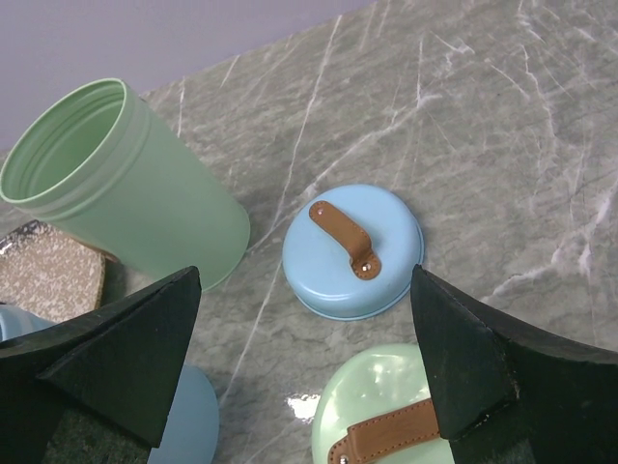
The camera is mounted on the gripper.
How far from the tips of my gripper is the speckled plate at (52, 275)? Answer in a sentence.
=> It's 15.8 in.
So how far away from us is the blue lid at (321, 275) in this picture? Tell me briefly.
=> Maybe 10.9 in.
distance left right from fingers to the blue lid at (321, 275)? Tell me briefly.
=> Approximately 0.3 in right.
